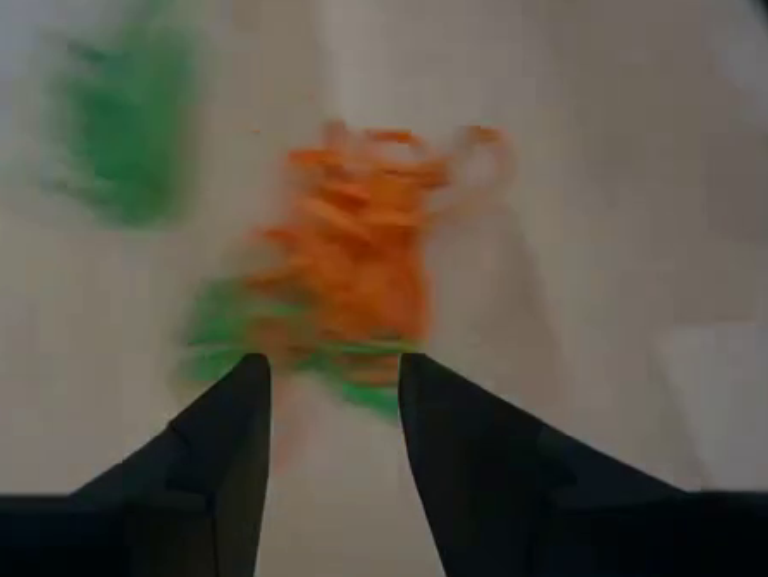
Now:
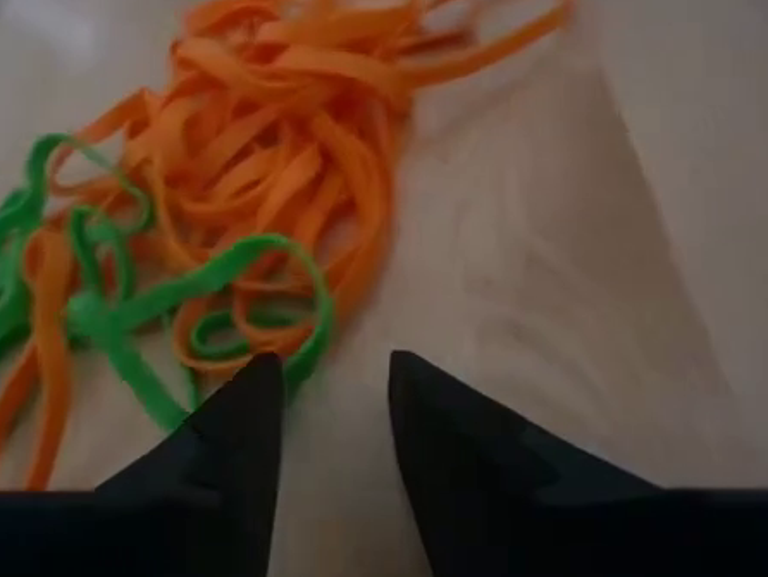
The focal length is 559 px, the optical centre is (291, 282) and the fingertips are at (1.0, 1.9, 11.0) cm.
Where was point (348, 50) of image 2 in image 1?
[399, 210]
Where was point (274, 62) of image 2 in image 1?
[361, 215]
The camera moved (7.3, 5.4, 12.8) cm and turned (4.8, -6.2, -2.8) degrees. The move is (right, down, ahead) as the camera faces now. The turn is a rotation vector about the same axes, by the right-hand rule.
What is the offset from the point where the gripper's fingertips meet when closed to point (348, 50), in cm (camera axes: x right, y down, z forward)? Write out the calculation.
In image 1: (399, 210)
Lens distortion: small
Without the rotation = (399, 210) rotated by (-4.8, 6.2, 2.8) degrees = (465, 263)
Shift in y = 263 - 50 = 213 px
Pixels from centre = 263 - 282 = -19 px
Depth = (focal length * move down - pixels from centre * move ahead) / shift = (559 * 5.4 - (-19) * 12.8) / 213 = (3018.6 - (-243.2)) / 213 = 3261.8 / 213 = 15.3 cm
Right of the camera = (x - centre x) * depth / focal length = (348 - 291) * 15.3 / 559 = 1.6 cm
Down from the camera = (y - centre y) * depth / focal length = (50 - 282) * 15.3 / 559 = -6.3 cm
From the fingertips = (right, down, depth) - fingertips = (1.6, -6.3, 15.3) - (1.0, 1.9, 11.0) = (0.6, -8.2, 4.3) cm
Between the fingers? no
